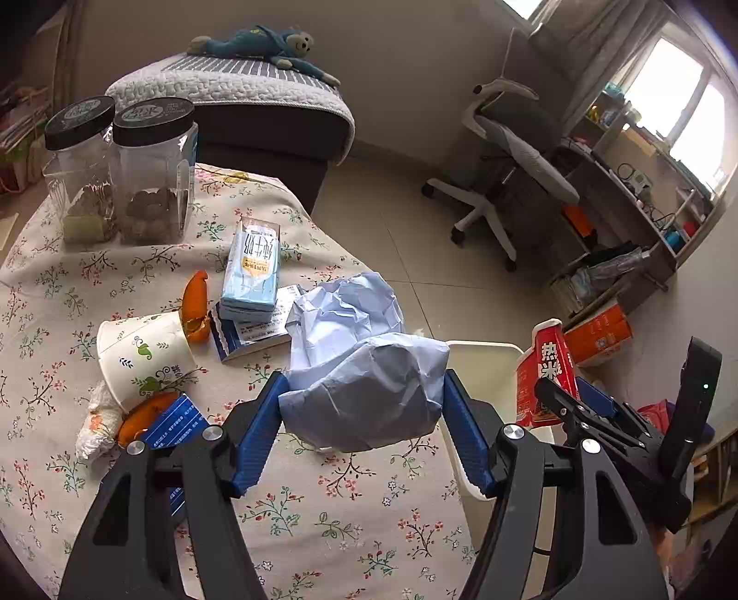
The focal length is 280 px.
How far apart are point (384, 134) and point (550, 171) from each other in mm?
755

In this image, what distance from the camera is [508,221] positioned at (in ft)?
4.62

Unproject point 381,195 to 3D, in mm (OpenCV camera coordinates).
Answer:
(74, -447, 1089)

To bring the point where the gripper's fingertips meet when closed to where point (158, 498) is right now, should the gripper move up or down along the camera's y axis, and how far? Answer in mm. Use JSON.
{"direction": "down", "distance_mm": 19}

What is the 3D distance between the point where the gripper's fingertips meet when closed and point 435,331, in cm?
67.3

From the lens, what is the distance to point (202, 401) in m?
0.21

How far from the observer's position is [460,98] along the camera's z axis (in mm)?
1025

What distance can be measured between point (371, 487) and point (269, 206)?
0.38 metres

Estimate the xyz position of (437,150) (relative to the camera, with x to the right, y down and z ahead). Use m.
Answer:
(0.386, -0.800, 1.279)

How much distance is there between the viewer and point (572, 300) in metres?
1.10

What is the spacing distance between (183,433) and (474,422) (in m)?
0.19

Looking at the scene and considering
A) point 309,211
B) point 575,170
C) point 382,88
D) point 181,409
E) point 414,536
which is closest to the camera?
point 181,409

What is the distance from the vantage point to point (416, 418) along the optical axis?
98mm

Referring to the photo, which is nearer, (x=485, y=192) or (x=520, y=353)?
(x=520, y=353)

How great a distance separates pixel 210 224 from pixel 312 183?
360 millimetres

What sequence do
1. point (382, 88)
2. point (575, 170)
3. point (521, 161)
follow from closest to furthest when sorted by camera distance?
point (521, 161) < point (382, 88) < point (575, 170)

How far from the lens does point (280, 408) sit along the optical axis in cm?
9.8

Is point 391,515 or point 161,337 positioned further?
point 391,515

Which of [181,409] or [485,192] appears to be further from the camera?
[485,192]

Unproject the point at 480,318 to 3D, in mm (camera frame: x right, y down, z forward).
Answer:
(393, 44, 895)

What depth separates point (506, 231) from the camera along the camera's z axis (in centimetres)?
137.2

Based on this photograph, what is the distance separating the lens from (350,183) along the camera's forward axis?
3.429 ft

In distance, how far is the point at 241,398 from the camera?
0.760 feet

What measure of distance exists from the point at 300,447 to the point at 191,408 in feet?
0.34

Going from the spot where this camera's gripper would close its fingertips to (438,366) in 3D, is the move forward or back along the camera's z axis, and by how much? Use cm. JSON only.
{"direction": "back", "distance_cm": 2.8}

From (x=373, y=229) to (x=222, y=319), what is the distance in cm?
74.4

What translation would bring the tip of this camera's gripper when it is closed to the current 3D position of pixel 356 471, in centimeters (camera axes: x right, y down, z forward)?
(-0.6, 12.0, 10.4)
